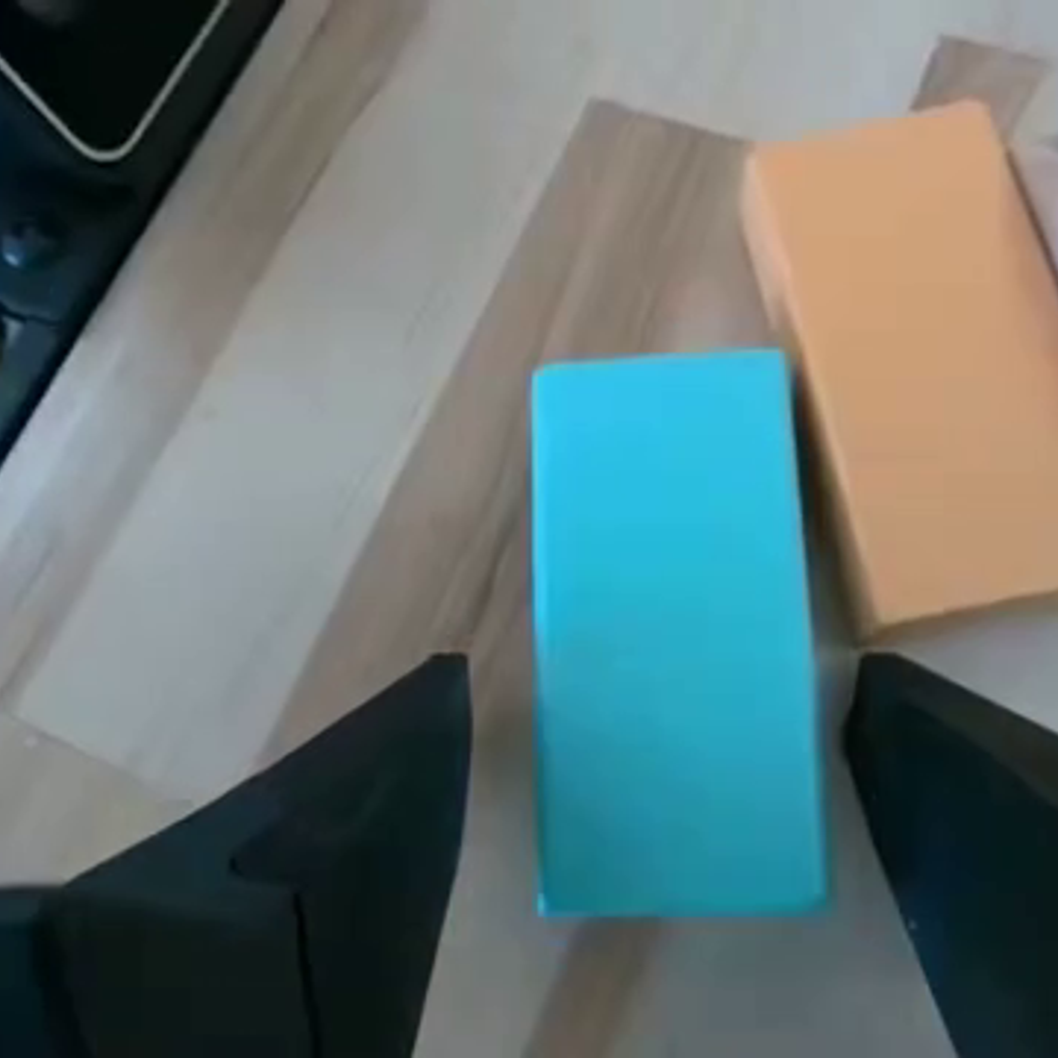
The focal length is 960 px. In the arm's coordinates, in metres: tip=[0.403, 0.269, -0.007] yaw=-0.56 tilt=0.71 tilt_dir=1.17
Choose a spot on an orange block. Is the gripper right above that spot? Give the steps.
Orange block: pixel (968, 456)
Spot straight below the gripper: (669, 698)
Offset right in the picture: about 0.029 m
Offset up in the picture: about 0.017 m
Picture right, in the arm's axes = (cos(yaw), sin(yaw)) = (cos(-0.56), sin(-0.56)) = (0.847, -0.531)
Picture up, in the arm's axes = (-sin(yaw), cos(yaw)) = (0.531, 0.847)
Move = offset right * picture right + offset up * picture up = 0.029 * (0.847, -0.531) + 0.017 * (0.531, 0.847) = (0.034, -0.001) m
Goal = tip + move = (0.403, 0.269) + (0.034, -0.001) = (0.437, 0.268) m
Length of the move = sqrt(0.034^2 + (-0.001)^2) = 0.034 m
Lined up (within 0.02 m)? 0.034 >= 0.02, so no
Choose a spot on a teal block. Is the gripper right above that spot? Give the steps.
Teal block: pixel (674, 645)
Spot straight below the gripper: (669, 698)
Offset right in the picture: about 0.002 m
Offset up in the picture: about 0.000 m
Picture right, in the arm's axes = (cos(yaw), sin(yaw)) = (cos(-0.56), sin(-0.56)) = (0.847, -0.531)
Picture up, in the arm's axes = (-sin(yaw), cos(yaw)) = (0.531, 0.847)
Move = offset right * picture right + offset up * picture up = 0.002 * (0.847, -0.531) + 0.000 * (0.531, 0.847) = (0.002, -0.001) m
Goal = tip + move = (0.403, 0.269) + (0.002, -0.001) = (0.405, 0.268) m
Length of the move = sqrt(0.002^2 + (-0.001)^2) = 0.002 m
Lined up (within 0.02 m)? 0.002 < 0.02, so yes
